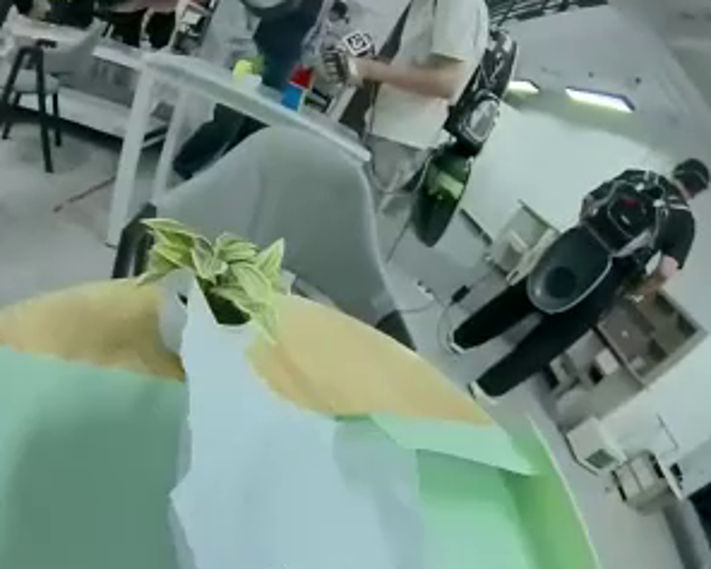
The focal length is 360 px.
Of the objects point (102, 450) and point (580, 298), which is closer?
point (102, 450)

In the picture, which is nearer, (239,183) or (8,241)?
(239,183)

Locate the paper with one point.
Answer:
(234, 471)

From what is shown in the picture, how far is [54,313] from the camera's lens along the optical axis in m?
0.182

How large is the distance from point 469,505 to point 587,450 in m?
2.812

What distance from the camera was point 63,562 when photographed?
0.086 meters

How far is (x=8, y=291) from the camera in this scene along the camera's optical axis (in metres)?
0.884

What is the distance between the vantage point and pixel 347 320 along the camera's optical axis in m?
0.369

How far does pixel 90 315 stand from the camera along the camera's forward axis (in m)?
0.197

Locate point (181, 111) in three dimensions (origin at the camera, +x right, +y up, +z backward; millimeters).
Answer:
(-741, 829, -1544)

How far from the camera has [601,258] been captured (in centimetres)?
189.7

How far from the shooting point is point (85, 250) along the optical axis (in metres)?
1.219

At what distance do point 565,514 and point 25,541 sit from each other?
0.372m

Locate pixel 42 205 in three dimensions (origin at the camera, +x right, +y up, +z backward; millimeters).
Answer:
(-1341, 449, -1290)

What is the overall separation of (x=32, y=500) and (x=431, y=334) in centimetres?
241.7

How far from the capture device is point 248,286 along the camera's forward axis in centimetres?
18.9

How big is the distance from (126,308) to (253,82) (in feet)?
4.242

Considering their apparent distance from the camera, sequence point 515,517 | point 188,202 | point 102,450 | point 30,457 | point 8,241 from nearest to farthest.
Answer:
point 30,457 < point 102,450 < point 515,517 < point 188,202 < point 8,241
